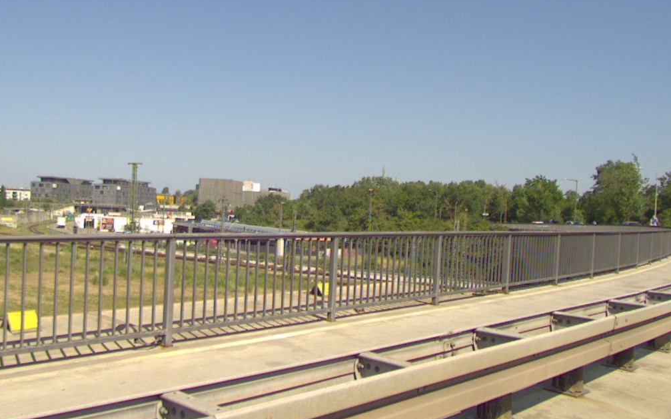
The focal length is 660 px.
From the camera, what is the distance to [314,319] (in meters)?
7.60

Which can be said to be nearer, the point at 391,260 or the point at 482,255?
the point at 391,260

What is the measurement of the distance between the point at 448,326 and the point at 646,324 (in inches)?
84.4

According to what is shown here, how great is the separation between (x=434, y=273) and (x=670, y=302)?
8.95 ft

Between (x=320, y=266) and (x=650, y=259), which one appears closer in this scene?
(x=320, y=266)

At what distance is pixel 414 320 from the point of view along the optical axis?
26.5 ft

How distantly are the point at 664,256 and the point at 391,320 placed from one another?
17.8 m

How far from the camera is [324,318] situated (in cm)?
773

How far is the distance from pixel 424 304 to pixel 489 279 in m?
1.75

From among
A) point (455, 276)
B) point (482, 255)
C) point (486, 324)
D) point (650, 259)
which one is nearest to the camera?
point (486, 324)

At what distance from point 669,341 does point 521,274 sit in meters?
4.06

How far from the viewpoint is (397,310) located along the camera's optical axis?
28.6 feet

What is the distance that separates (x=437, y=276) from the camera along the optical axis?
31.1ft

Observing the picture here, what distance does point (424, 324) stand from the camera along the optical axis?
787cm

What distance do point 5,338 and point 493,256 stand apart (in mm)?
39502

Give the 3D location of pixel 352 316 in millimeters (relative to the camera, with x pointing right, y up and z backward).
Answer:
(186, -1231, -8040)

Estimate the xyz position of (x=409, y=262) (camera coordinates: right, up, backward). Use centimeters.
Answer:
(92, -67, -882)

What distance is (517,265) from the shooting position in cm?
1161

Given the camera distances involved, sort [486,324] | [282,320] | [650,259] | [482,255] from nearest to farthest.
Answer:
[282,320], [486,324], [482,255], [650,259]

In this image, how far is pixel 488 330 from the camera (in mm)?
7918

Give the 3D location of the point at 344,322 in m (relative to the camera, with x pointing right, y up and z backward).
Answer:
(0.09, -1.23, -7.64)

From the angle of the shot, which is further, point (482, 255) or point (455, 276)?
point (482, 255)

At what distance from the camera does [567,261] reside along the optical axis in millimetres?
13655
